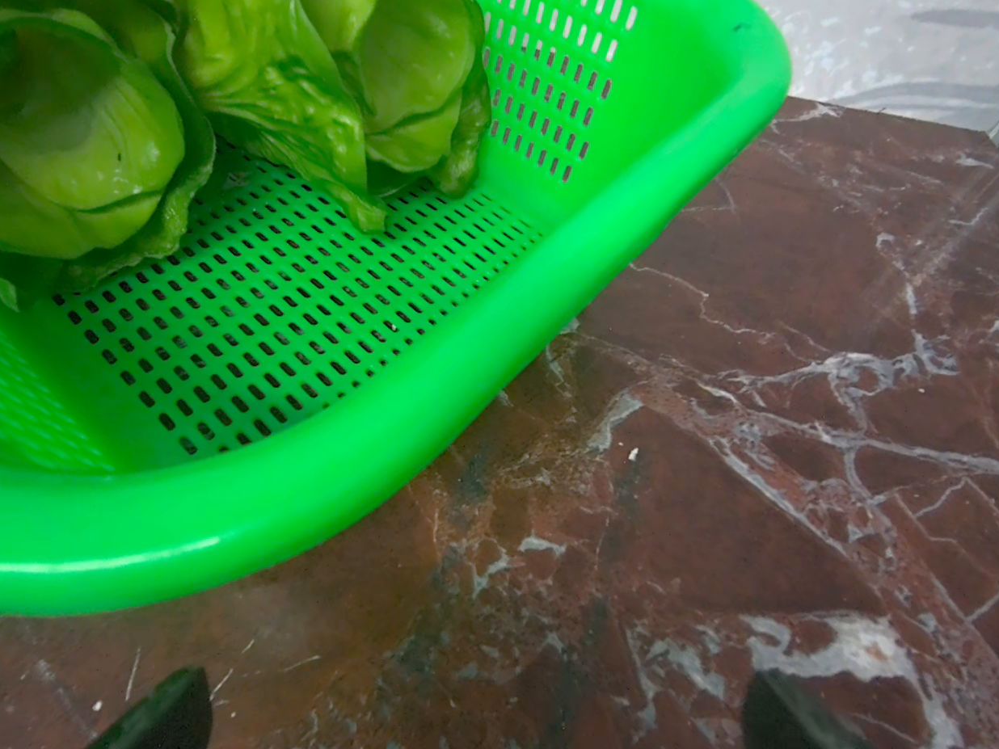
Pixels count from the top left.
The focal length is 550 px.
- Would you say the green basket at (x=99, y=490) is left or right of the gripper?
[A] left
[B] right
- A
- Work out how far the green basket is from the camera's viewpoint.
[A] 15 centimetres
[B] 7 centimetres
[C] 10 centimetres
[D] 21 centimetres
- B
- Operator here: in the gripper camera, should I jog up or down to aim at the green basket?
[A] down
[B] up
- B
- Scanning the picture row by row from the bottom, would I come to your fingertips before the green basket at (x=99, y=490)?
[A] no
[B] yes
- B
